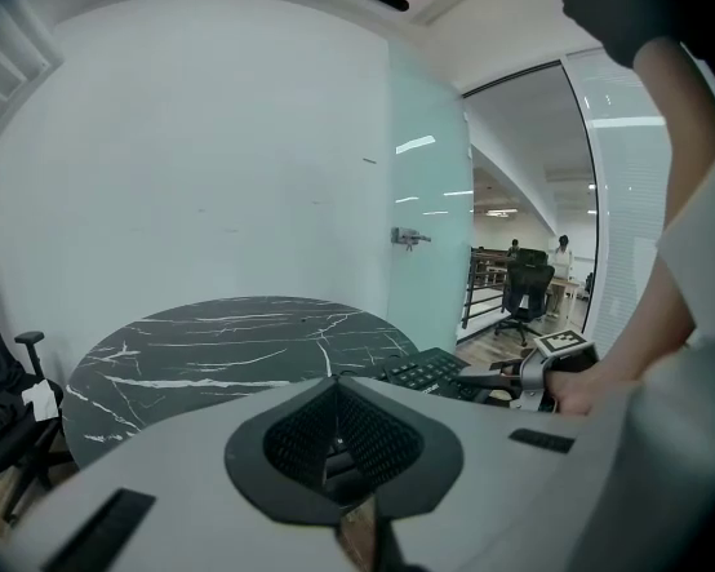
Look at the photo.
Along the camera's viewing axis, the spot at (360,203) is 0.95 metres out.
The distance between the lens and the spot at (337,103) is 0.78 metres.
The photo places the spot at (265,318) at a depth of 0.56 metres.
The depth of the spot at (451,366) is 0.32 metres.
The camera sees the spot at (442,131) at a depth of 1.12 metres.
